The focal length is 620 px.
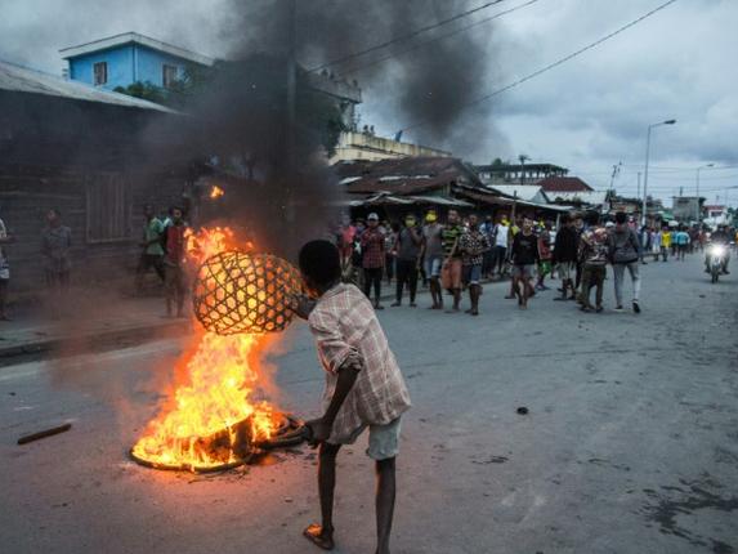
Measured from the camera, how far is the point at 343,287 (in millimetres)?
2771

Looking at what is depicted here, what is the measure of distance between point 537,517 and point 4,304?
26.3 feet

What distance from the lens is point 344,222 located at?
40.8 feet

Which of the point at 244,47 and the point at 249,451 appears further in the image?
the point at 244,47

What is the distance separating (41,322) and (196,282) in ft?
20.1

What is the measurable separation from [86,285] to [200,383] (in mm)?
8799

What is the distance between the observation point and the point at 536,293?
13926mm

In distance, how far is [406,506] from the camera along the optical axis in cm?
333

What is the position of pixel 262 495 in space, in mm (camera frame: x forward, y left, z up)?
(3380, 593, -1207)

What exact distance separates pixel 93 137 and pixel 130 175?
3257 mm

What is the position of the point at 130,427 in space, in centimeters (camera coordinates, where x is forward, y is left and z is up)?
(437, 172, -108)

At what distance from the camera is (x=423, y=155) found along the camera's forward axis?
27.3 meters

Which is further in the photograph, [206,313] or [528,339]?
[528,339]

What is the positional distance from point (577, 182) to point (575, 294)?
53516mm

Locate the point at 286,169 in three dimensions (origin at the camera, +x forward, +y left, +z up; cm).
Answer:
(1008, 136, 177)

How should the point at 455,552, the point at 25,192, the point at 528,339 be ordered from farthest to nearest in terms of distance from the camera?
the point at 25,192 → the point at 528,339 → the point at 455,552

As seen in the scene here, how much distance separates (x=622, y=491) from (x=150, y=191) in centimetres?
1139

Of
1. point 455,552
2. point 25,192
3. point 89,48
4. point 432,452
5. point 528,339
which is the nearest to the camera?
point 455,552

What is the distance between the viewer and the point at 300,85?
9595 millimetres

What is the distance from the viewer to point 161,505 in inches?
126

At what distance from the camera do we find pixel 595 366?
22.0 feet

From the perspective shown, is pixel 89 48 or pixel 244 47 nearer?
pixel 244 47

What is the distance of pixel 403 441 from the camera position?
4.33m
